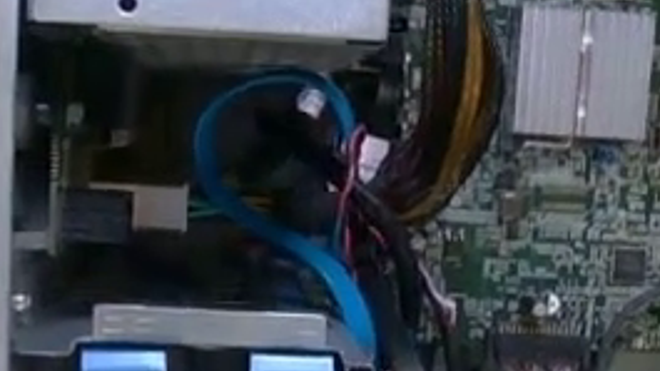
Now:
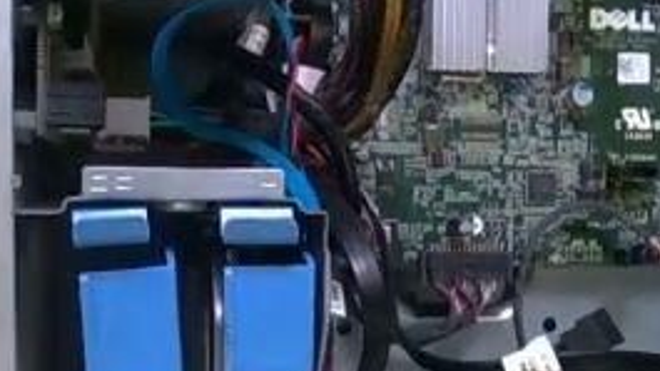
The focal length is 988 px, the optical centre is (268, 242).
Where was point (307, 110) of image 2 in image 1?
[364, 206]
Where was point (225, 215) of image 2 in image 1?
[256, 363]
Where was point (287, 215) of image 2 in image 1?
[326, 368]
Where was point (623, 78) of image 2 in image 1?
out of view
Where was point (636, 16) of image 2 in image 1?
out of view
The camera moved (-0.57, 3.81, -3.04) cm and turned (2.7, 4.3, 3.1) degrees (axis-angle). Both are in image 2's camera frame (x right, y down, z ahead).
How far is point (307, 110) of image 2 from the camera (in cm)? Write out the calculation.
Same point in image 1: (364, 206)
Lens distortion: small
Without the rotation = (364, 206) rotated by (-2.7, -4.3, -3.1) degrees = (289, 250)
Shift in y = 250 - 110 = 140 px
Pixels from centre = 250 - 242 = 8 px
Depth = (focal length * move down - pixels from centre * move ahead) / shift = (988 * 3.81 - 8 * (-3.04)) / 140 = (3764.28 - (-24.32)) / 140 = 3788.6 / 140 = 27.1 cm
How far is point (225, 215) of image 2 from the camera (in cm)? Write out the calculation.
Same point in image 1: (256, 363)
Lens distortion: small
Without the rotation = (256, 363) rotated by (-2.7, -4.3, -3.1) degrees = (189, 414)
Shift in y = 414 - 215 = 199 px
Pixels from centre = 414 - 242 = 172 px
Depth = (focal length * move down - pixels from centre * move ahead) / shift = (988 * 3.81 - 172 * (-3.04)) / 199 = (3764.28 - (-522.88)) / 199 = 4287.16 / 199 = 21.5 cm
